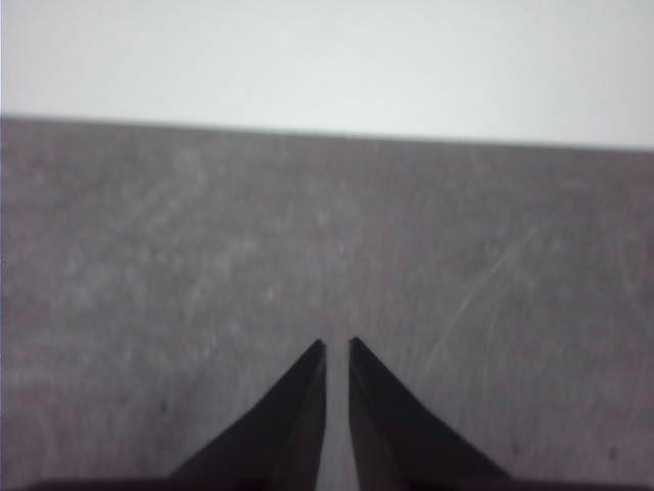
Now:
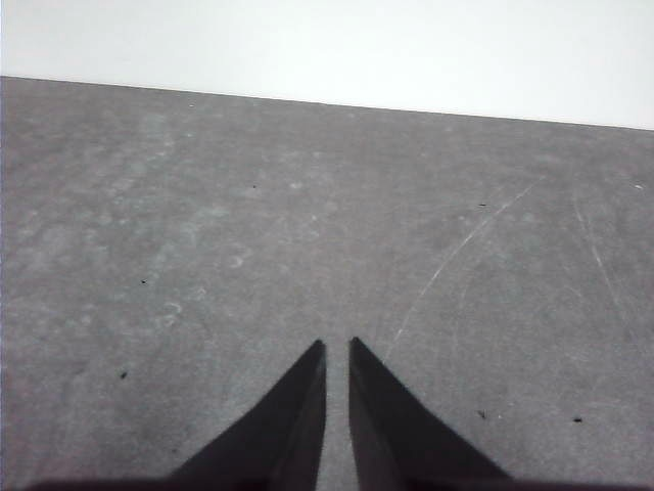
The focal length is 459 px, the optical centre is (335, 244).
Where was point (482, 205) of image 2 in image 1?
[509, 233]
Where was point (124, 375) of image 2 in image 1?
[164, 406]
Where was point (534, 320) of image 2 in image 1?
[566, 351]
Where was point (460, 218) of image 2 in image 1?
[487, 247]
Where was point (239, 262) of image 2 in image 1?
[271, 294]
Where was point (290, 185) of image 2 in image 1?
[318, 217]
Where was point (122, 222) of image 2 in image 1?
[159, 258]
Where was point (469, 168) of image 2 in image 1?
[494, 195]
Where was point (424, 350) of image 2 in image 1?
[455, 382]
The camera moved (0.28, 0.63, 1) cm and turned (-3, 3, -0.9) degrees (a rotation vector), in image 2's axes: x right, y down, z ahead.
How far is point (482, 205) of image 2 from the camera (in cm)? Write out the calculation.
Same point in image 1: (509, 233)
Lens distortion: small
With the camera's turn undone = (509, 233) rotated by (3, -3, 0.9) degrees = (483, 212)
Disparity in y = 212 - 205 = 7 px, too small to triangulate
Depth ≈ 46.2 cm
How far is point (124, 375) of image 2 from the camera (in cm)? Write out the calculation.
Same point in image 1: (164, 406)
Lens distortion: small
With the camera's turn undone = (164, 406) rotated by (3, -3, 0.9) degrees = (137, 380)
Disparity in x = 137 - 124 = 13 px
Pixels from centre = 137 - 335 = -198 px
Depth = (focal length × move right - pixels from centre × move ahead) / disparity = (459 × 0.28 - (-198) × 1) / 13 = (128.52 - (-198)) / 13 = 326.52 / 13 = 25.1 cm
